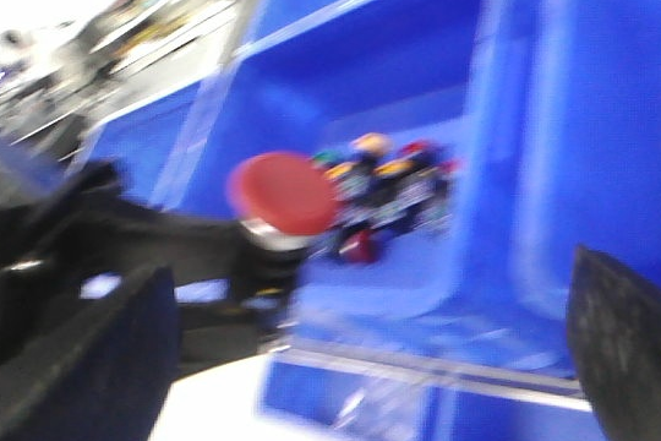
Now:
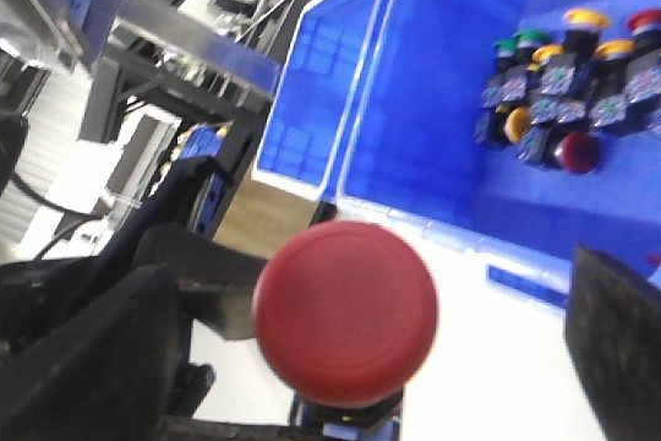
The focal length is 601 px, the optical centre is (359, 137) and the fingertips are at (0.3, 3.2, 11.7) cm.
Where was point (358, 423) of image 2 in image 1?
[277, 295]
